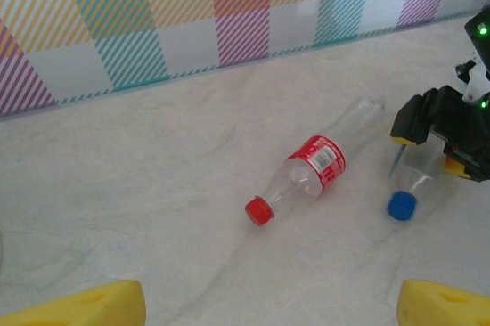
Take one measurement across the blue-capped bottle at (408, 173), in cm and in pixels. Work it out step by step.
Actual span ≈ 6.3 cm
Opposite edges: (391, 166), (434, 185)
Span in the image = sqrt((434 - 391)^2 + (185 - 166)^2) = 47 px
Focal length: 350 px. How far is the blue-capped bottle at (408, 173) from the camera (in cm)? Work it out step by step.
Distance = focal length * actual span / span in the image = 350 * 6.3 / 47 = 46.9 cm
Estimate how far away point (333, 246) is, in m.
0.41
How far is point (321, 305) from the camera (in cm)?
37.8
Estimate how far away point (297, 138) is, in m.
0.50
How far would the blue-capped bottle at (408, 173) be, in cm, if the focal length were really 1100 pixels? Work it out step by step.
Distance = focal length * actual span / span in the image = 1100 * 6.3 / 47 = 147.4 cm
